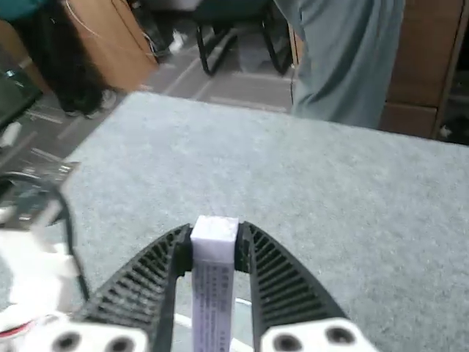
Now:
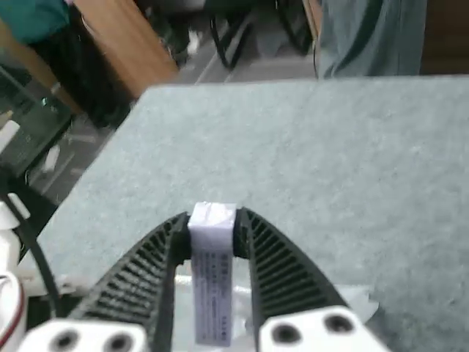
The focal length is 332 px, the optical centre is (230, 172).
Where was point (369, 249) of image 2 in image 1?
[322, 279]
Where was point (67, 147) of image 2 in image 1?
[28, 124]
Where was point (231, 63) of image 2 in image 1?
[212, 70]
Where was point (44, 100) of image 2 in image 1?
[9, 72]
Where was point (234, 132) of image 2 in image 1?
[214, 151]
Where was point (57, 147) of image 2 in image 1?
[18, 124]
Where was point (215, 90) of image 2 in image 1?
[200, 107]
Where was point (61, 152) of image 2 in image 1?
[22, 130]
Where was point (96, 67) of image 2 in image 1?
[72, 50]
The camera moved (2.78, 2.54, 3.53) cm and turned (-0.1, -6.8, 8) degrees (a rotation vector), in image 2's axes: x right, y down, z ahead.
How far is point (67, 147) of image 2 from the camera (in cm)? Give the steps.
In image 1: (28, 124)
Lens distortion: small
With the camera's turn undone = (28, 124) rotated by (0.1, 6.8, -8) degrees = (74, 151)
Parallax in x = 74 − 67 = 7 px, too small to triangulate
Depth by eye ≈ 201.8 cm
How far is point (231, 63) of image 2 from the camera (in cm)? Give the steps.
In image 1: (212, 70)
Lens distortion: small
With the camera's turn undone = (212, 70) rotated by (0.1, 6.8, -8) degrees = (237, 70)
Parallax in y = 70 − 63 = 7 px, too small to triangulate
Depth by eye ≈ 171.4 cm
